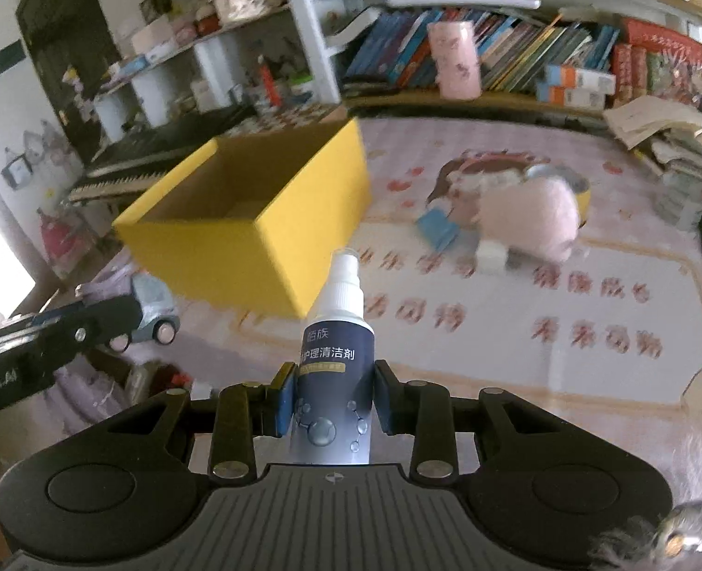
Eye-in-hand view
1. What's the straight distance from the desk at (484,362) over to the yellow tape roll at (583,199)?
235 mm
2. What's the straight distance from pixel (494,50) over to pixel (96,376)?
1495 mm
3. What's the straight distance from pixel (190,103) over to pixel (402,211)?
1050 mm
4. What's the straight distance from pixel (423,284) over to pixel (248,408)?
272 mm
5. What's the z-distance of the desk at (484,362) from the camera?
261 mm
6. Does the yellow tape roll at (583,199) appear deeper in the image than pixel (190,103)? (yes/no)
no
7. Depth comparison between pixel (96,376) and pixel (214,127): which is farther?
pixel (96,376)
